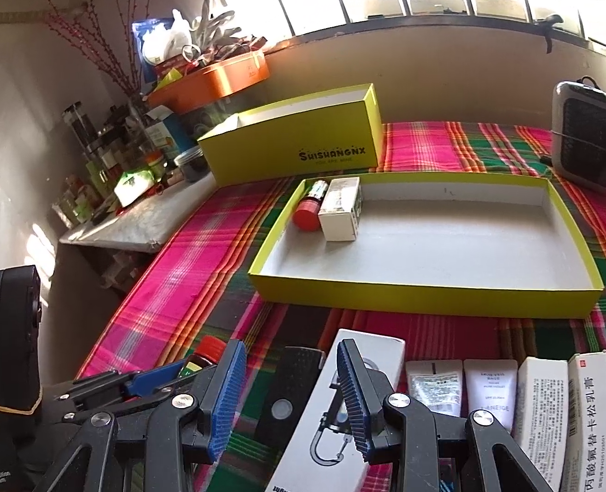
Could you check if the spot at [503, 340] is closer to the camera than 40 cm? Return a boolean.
true
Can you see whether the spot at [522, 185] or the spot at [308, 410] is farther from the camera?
the spot at [522, 185]
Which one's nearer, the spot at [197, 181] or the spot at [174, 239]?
the spot at [174, 239]
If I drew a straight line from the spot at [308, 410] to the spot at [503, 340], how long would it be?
13.7 cm
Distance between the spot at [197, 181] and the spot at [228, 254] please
31.2 cm
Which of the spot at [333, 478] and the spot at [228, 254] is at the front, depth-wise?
the spot at [333, 478]
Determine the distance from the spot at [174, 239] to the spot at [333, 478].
36.6 cm
